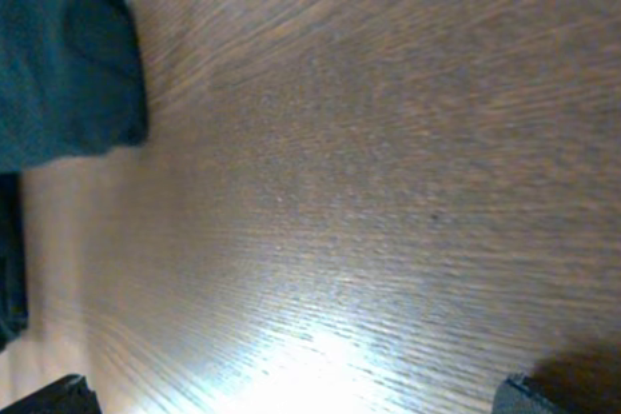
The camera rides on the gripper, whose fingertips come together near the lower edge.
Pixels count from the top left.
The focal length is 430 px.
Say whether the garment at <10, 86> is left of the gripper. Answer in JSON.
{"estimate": true}
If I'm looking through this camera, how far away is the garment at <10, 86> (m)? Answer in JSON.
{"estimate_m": 0.250}
